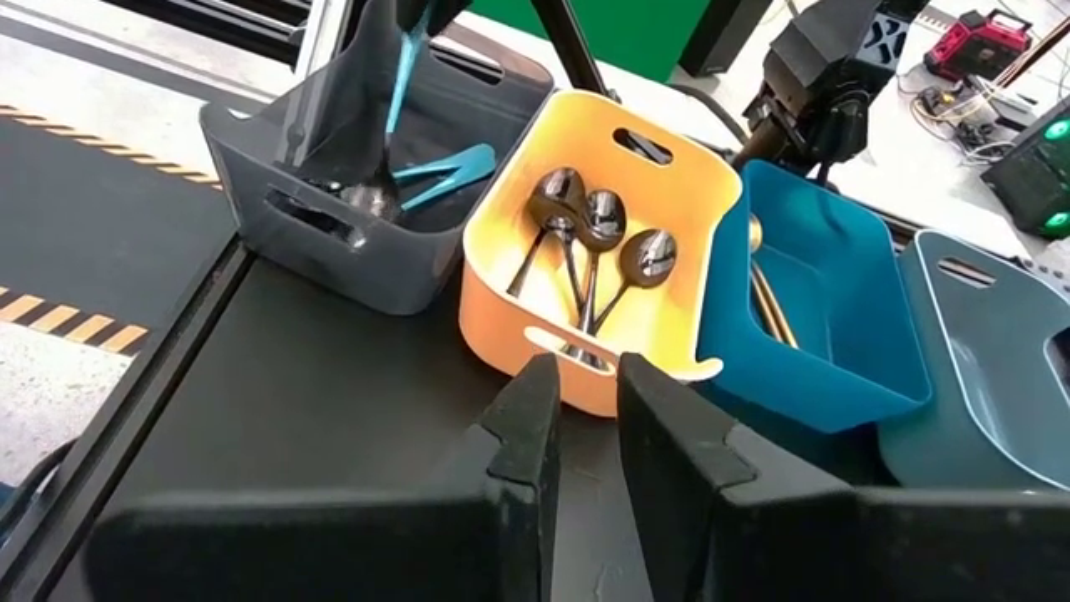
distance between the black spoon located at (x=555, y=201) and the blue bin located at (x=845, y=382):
21.8cm
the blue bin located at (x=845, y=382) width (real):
14.1cm
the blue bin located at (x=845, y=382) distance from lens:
31.9cm
